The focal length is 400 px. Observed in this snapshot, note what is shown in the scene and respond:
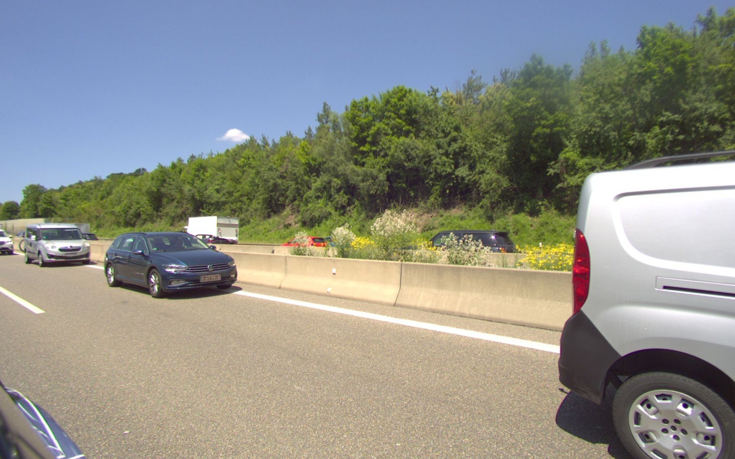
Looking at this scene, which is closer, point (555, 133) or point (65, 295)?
point (65, 295)

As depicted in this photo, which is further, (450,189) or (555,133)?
(450,189)

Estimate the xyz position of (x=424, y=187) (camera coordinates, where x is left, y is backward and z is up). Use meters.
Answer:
(-6.23, -43.56, 4.40)

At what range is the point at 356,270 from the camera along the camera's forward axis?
27.3 ft

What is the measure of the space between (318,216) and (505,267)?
43.6m

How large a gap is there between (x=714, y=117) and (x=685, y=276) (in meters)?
34.5

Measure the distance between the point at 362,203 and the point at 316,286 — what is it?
1558 inches

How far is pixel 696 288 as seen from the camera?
2.24m

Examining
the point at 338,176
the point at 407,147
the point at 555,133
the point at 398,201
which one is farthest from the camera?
the point at 338,176

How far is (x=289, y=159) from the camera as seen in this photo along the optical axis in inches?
2152

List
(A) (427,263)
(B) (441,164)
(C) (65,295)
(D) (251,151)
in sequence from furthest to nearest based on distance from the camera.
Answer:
(D) (251,151), (B) (441,164), (C) (65,295), (A) (427,263)

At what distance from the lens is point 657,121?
31679 mm

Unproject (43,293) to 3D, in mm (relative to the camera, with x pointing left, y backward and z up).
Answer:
(7771, -9470, -1508)

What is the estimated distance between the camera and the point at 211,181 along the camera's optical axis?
7026 cm

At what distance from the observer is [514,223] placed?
33975 millimetres

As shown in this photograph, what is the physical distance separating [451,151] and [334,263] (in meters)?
32.7

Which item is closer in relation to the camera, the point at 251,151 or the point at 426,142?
the point at 426,142

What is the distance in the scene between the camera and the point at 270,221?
58.4 m

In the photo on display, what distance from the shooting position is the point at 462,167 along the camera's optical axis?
129ft

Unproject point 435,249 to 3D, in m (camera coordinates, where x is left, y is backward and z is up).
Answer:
(-1.41, -8.30, -0.39)

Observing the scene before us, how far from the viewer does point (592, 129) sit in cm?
3093

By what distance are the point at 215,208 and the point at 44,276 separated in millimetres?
54863

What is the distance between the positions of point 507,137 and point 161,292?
117ft
